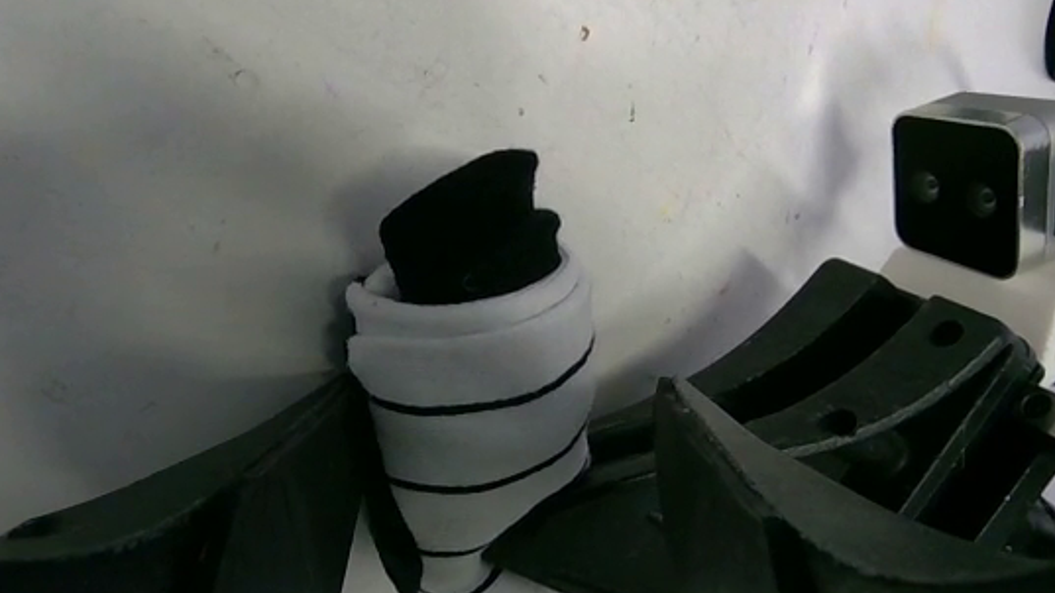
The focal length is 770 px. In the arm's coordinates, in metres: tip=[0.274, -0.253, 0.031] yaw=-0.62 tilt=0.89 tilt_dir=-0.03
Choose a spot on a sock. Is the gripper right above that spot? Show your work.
Sock: at (478, 385)
Going straight down, the gripper lands at: (437, 349)
Error right in the picture: about -0.013 m (measured parallel to the ground, though from here the point appears right of the landing spot)
Error up in the picture: about 0.009 m (measured parallel to the ground, though from here the point appears below the landing spot)
Picture right, in the arm's axes = (cos(yaw), sin(yaw)) = (cos(-0.62), sin(-0.62)) = (0.814, -0.581)
Picture up, in the arm's axes = (-sin(yaw), cos(yaw)) = (0.581, 0.814)
Move = error right * picture right + error up * picture up = -0.013 * (0.814, -0.581) + 0.009 * (0.581, 0.814) = (-0.005, 0.015) m
New position = tip + move = (0.274, -0.253) + (-0.005, 0.015) = (0.269, -0.238) m
Length of the move = sqrt((-0.005)^2 + 0.015^2) = 0.016 m
Lined up (within 0.02 m)? 0.016 < 0.02, so yes
